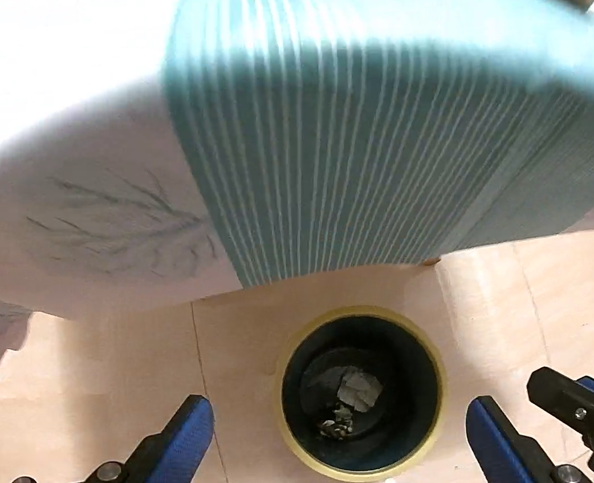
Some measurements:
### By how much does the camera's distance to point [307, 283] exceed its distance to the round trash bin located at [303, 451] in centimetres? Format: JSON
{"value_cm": 34.8}

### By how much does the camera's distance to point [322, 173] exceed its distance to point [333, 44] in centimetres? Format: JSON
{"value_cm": 4.8}

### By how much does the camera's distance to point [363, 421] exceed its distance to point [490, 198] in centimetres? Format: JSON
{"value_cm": 39.4}

